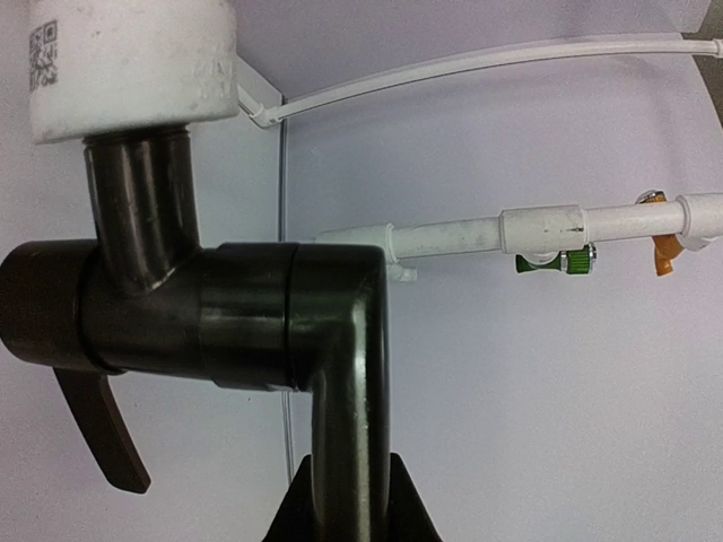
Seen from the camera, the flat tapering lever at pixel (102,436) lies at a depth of 0.080 metres.
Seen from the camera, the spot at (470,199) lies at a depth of 0.672 metres.
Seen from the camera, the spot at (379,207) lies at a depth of 0.736 metres.
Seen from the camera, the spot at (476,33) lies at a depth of 0.671 metres.
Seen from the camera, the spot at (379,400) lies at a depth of 0.061 metres.
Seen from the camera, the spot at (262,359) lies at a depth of 0.062 metres.
